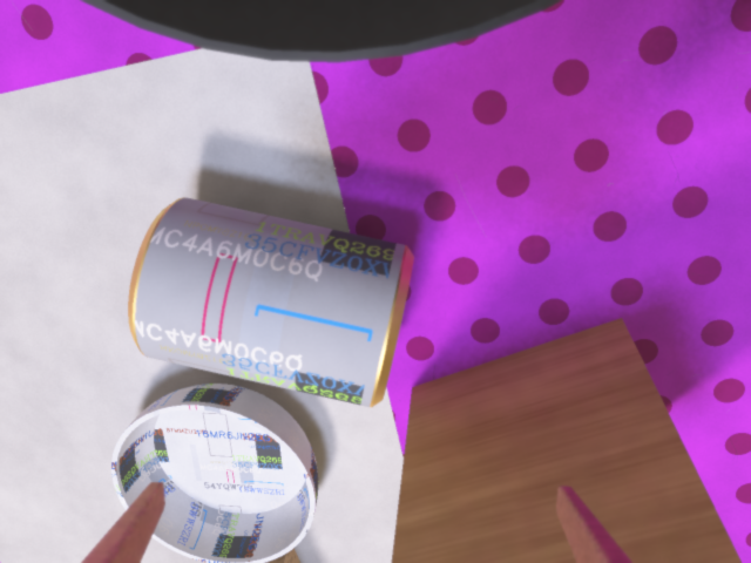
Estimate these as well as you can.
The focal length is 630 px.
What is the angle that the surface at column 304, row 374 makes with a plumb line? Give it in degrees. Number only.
72
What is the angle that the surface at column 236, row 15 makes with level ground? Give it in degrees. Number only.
79
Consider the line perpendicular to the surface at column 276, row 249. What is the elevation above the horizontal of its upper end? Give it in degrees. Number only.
27
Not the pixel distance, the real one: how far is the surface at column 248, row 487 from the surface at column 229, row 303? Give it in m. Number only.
0.178
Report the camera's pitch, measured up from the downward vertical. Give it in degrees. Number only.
26
